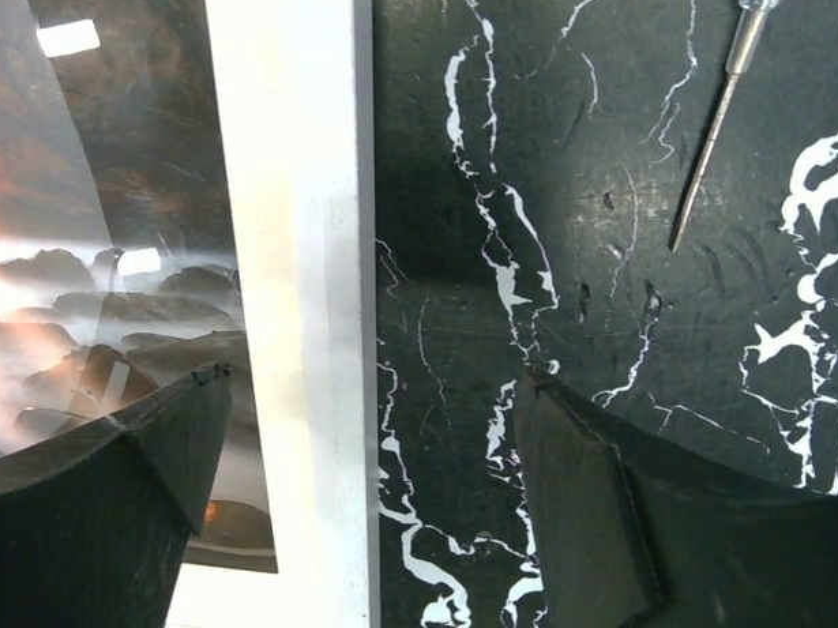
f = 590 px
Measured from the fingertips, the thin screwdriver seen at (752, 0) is 0.137 meters away.
